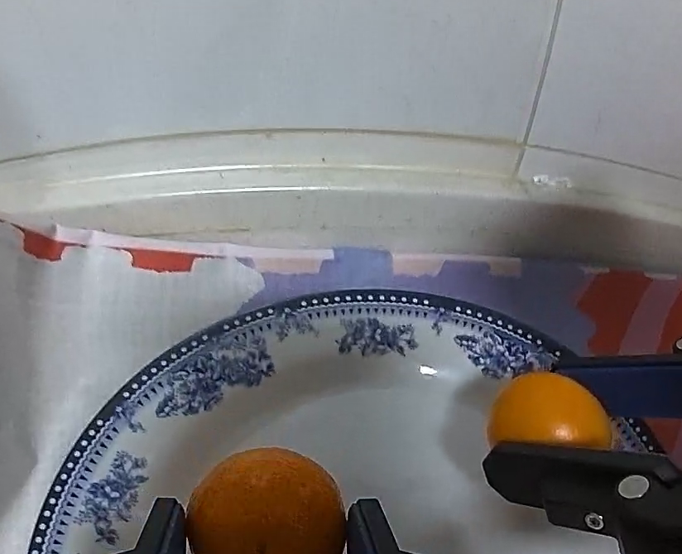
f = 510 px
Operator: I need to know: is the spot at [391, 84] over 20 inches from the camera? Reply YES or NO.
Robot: NO
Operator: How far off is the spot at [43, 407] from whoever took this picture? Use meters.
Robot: 0.144 meters
